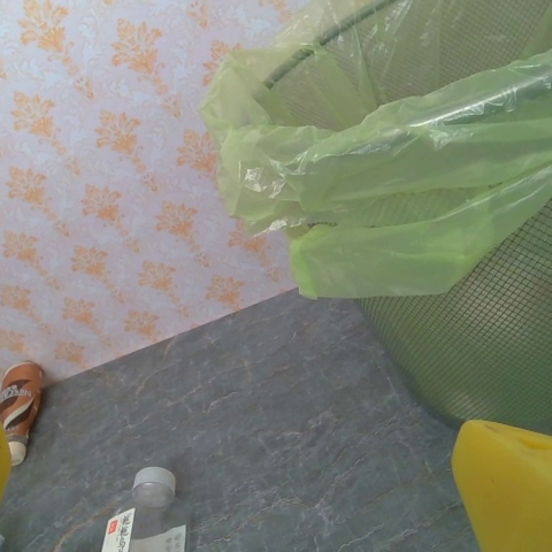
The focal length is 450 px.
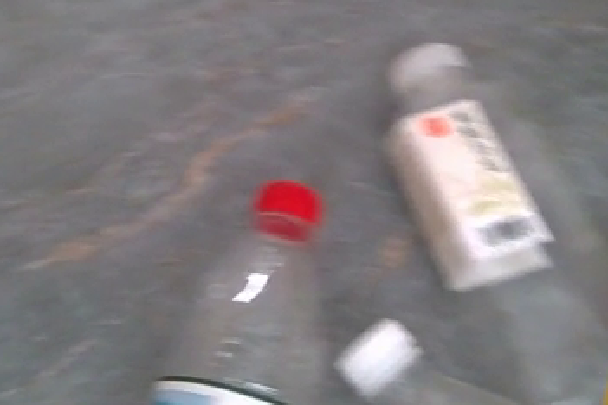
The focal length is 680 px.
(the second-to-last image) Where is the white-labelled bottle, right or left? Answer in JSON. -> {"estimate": "left"}
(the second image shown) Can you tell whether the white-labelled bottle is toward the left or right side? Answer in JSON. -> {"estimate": "right"}
